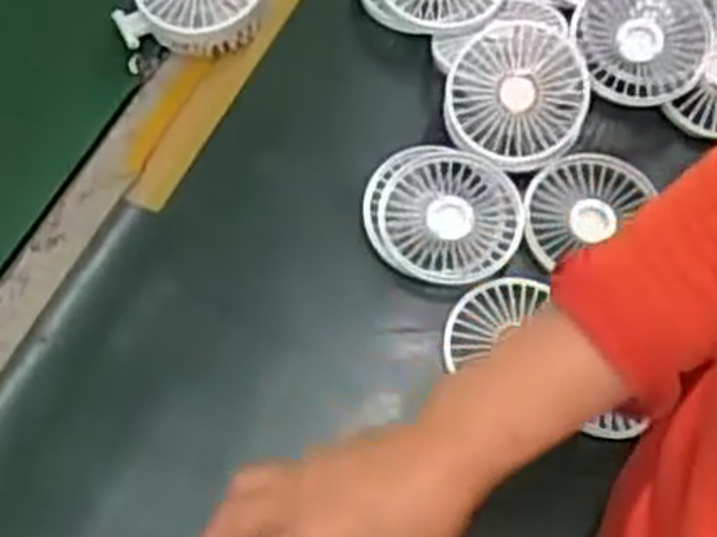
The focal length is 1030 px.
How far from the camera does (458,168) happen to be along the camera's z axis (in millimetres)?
662

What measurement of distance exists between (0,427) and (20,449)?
1.9 cm

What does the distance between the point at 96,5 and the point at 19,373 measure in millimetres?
435

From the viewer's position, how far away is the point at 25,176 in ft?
3.245

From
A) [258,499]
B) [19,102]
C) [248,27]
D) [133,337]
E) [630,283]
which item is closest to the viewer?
[630,283]

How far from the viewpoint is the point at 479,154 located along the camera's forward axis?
0.660 m

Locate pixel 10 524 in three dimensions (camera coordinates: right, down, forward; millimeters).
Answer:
(-198, 146, 583)

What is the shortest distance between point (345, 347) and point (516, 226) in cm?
12.9

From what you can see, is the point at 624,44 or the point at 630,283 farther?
the point at 624,44

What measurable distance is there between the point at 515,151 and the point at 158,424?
0.283 m

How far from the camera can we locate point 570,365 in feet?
1.530

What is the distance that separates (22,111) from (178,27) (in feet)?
1.190

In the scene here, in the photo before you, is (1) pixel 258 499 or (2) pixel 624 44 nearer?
(1) pixel 258 499

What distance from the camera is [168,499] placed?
606 millimetres

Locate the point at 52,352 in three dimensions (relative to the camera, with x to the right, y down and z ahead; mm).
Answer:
(-185, 51, 615)

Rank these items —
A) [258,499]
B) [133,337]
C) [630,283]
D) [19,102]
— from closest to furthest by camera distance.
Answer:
[630,283]
[258,499]
[133,337]
[19,102]

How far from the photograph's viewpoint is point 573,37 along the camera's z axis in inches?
26.51

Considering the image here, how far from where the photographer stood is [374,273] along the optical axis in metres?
0.653

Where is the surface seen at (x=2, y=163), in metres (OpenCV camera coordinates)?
(-0.345, -0.102, 0.979)

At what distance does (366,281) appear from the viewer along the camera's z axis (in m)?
0.651

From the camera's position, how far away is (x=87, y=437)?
60.3 cm

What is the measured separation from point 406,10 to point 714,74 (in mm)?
204

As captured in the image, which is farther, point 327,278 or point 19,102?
point 19,102
